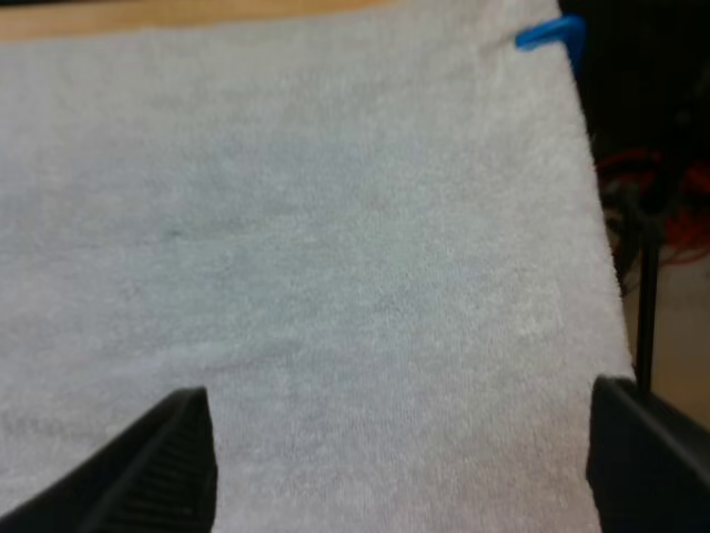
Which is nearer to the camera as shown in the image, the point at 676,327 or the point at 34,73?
the point at 34,73

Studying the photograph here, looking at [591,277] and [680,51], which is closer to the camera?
[591,277]

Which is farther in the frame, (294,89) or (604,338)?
(294,89)

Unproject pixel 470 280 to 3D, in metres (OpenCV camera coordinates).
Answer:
(0.070, 0.002, 0.440)

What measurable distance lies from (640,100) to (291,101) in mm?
696

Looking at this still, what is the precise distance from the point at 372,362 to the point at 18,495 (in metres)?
0.221

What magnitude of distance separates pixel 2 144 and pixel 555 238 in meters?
0.404

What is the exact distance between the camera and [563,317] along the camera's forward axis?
42.6 cm

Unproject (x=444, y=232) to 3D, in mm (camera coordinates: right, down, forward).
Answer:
(55, -30, 456)

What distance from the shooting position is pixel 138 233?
18.39 inches

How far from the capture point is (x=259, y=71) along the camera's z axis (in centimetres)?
51.9

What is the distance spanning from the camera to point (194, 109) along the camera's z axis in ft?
1.666

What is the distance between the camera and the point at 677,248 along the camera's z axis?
1.204m

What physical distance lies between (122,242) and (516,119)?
0.291 m

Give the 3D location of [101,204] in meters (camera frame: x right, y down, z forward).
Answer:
(-0.184, -0.051, 0.478)

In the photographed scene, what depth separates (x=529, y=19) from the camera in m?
0.521

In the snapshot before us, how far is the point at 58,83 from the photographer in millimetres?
524

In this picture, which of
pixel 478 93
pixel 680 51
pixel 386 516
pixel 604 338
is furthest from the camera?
pixel 680 51

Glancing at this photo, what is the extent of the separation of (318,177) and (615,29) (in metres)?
0.614

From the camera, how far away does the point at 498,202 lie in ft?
1.519

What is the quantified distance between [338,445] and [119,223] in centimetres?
21.9

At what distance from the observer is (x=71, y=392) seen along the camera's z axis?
42.1 cm

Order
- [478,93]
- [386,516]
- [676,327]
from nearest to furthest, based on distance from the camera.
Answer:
[386,516]
[478,93]
[676,327]
